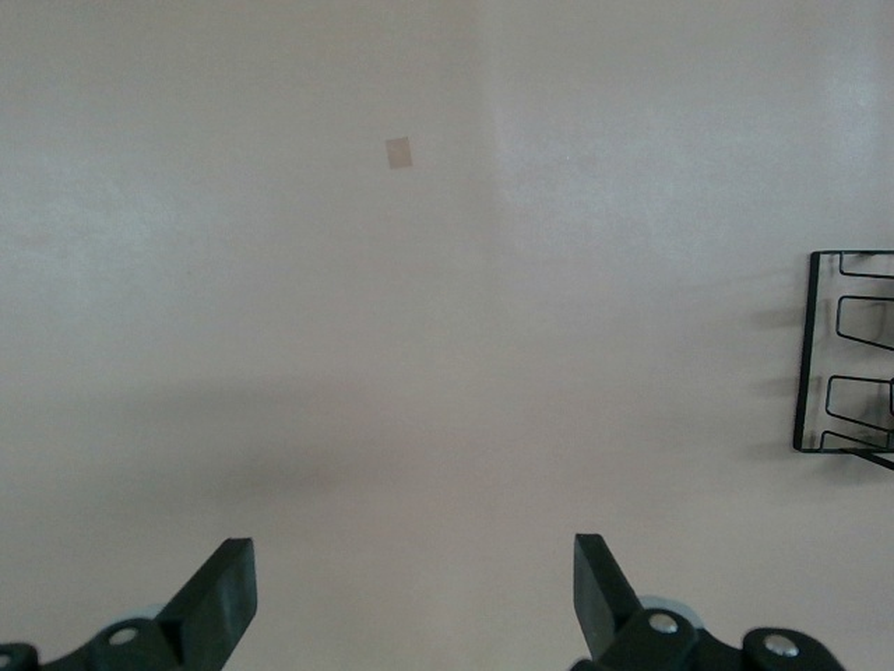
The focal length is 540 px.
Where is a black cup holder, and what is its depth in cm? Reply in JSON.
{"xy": [845, 357], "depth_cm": 60.2}
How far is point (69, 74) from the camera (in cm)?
53.5
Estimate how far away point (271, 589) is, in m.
0.611
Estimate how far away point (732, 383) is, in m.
0.602
